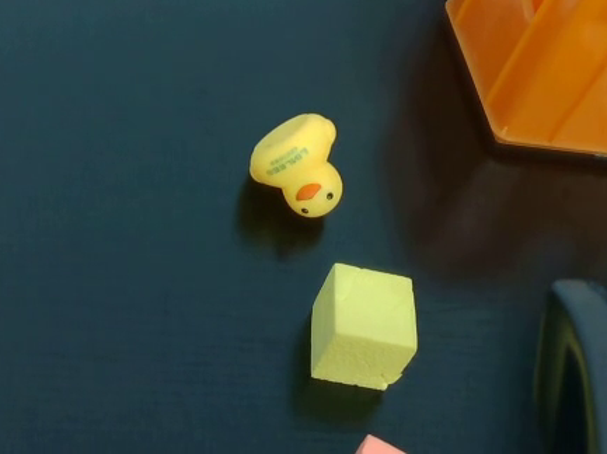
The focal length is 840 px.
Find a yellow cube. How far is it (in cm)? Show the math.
Location: (363, 307)
Edge pixels: (354, 384), (375, 270)
Apparent size = sqrt((375 - 354)**2 + (384 - 270)**2) = 116 px
Actual size ~ 5.0 cm
Distance from the camera = focal length * actual size / apparent size = 840 * 5.0 / 116 = 36.2 cm
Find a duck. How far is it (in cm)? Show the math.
Location: (289, 160)
Edge pixels: (270, 132), (342, 189)
Apparent size = sqrt((342 - 270)**2 + (189 - 132)**2) = 92 px
Actual size ~ 4.9 cm
Distance from the camera = focal length * actual size / apparent size = 840 * 4.9 / 92 = 44.7 cm
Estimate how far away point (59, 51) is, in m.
0.49
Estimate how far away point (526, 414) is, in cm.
39.4
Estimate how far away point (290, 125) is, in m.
0.44
